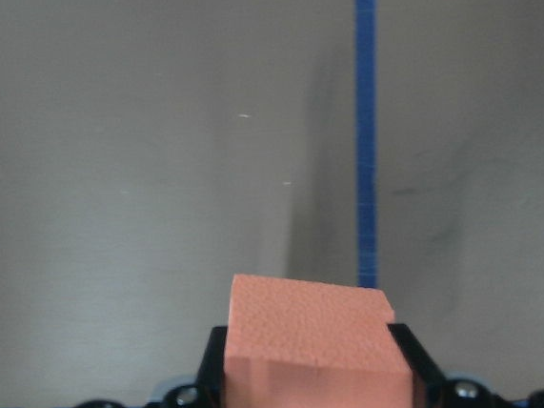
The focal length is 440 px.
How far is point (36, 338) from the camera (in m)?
0.24
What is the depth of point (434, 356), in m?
0.24
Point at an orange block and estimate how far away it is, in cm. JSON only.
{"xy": [313, 352], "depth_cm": 13.2}
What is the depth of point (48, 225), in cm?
22.6
